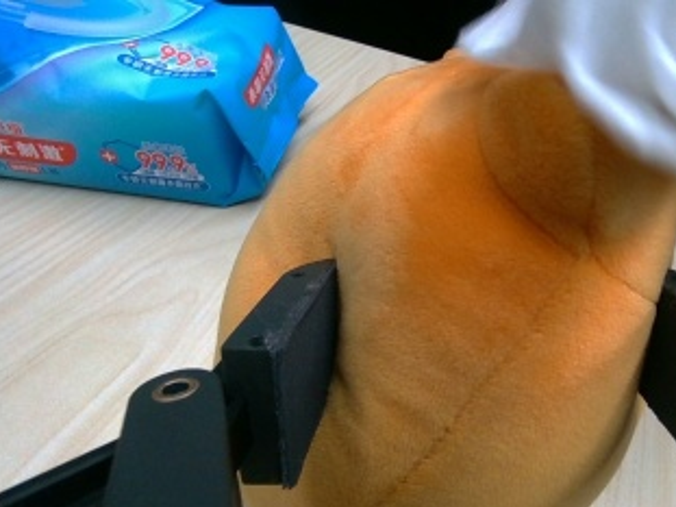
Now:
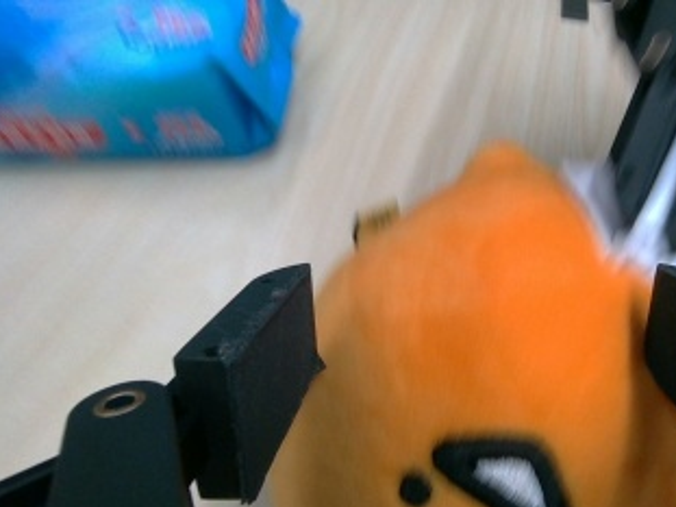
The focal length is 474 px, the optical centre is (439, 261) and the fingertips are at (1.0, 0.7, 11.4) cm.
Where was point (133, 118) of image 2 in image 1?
[112, 144]
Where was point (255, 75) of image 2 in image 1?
[254, 125]
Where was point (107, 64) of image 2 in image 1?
[97, 83]
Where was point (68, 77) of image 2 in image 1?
[50, 89]
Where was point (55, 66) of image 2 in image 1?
[39, 76]
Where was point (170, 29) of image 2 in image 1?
[174, 63]
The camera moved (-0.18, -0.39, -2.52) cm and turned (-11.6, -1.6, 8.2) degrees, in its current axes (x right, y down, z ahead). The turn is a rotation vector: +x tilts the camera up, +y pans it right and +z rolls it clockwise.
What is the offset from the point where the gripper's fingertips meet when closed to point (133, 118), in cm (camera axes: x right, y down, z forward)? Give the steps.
Same point in image 1: (112, 144)
Lens distortion: small
With the camera's turn undone = (112, 144) rotated by (11.6, 1.6, -8.2) degrees = (91, 90)
Shift in x = 91 − 133 = -42 px
Pixels from centre = 91 − 439 = -348 px
Depth = (focal length × move right − pixels from centre × move ahead) ÷ shift = (474 × (-0.18) − (-348) × (-2.52)) ÷ (-42) = (-85.32 − 876.96) ÷ (-42) = -962.28 ÷ (-42) = 22.9 cm
Right of the camera = (x − centre x) × depth ÷ focal length = (133 − 439) × 22.9 ÷ 474 = -14.8 cm
Down from the camera = (y − centre y) × depth ÷ focal length = (118 − 261) × 22.9 ÷ 474 = -6.9 cm
From the fingertips = (right, down, depth) − fingertips = (-14.8, -6.9, 22.9) − (1.0, 0.7, 11.4) = (-15.8, -7.6, 11.5) cm
Between the fingers? no
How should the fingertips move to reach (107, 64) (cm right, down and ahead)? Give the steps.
Same point in image 1: (97, 83)
Lens distortion: small
With the camera's turn undone = (97, 83) rotated by (11.6, 1.6, -8.2) degrees = (56, 25)
Shift in x = 56 − 107 = -51 px
Pixels from centre = 56 − 439 = -383 px
Depth = (focal length × move right − pixels from centre × move ahead) ÷ shift = (474 × (-0.18) − (-383) × (-2.52)) ÷ (-51) = (-85.32 − 965.16) ÷ (-51) = -1050.48 ÷ (-51) = 20.6 cm
Right of the camera ≈ -14.6 cm
Down from the camera ≈ -8.7 cm
From the fingertips = (right, down, depth) − fingertips = (-14.6, -8.7, 20.6) − (1.0, 0.7, 11.4) = (-15.6, -9.4, 9.2) cm
Between the fingers? no
